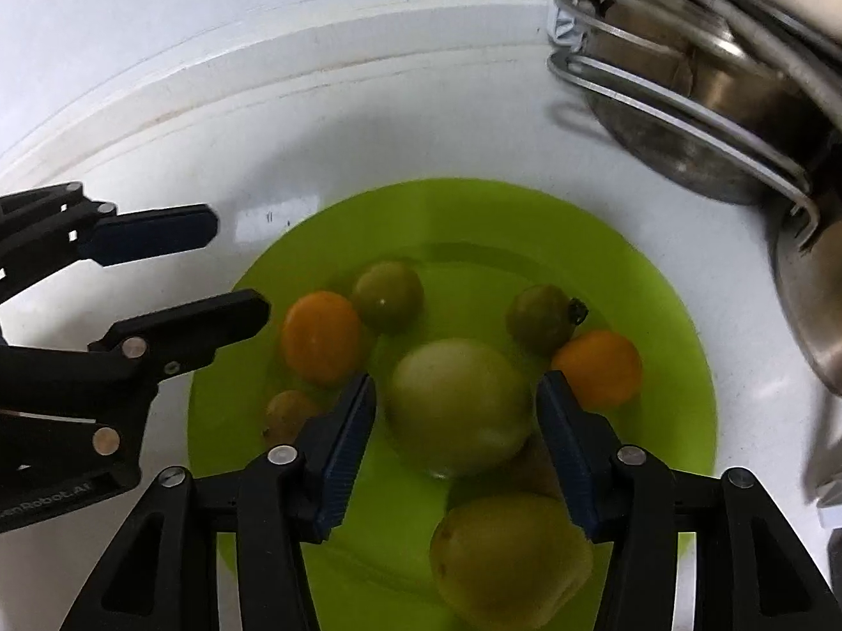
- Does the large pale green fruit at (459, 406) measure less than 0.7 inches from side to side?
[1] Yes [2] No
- [2] No
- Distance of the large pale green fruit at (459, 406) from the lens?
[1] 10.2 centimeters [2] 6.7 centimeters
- [1] 10.2 centimeters
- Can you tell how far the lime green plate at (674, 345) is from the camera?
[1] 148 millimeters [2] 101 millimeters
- [1] 148 millimeters
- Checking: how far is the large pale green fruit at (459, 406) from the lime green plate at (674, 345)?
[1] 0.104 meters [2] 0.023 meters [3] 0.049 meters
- [1] 0.104 meters
